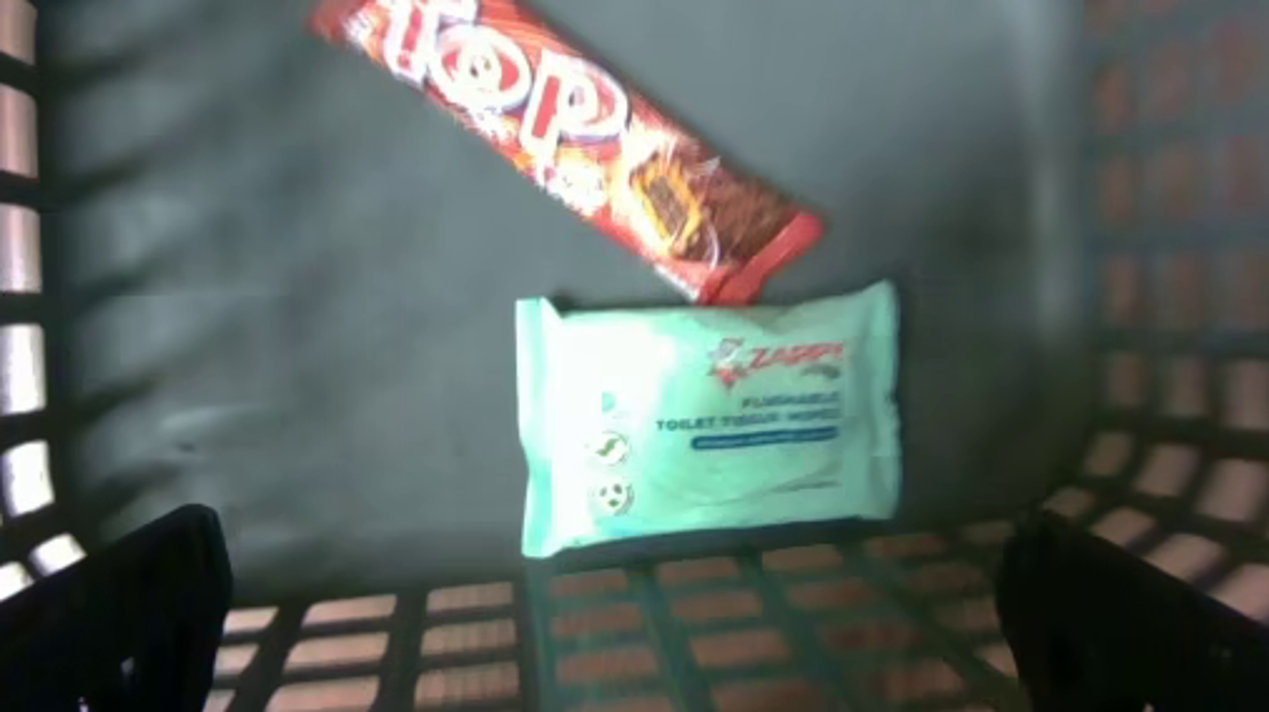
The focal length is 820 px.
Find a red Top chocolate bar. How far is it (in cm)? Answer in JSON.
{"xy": [415, 6], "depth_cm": 26.1}
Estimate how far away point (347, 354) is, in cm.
27.2
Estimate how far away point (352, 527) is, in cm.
26.8
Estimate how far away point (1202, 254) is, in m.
0.256
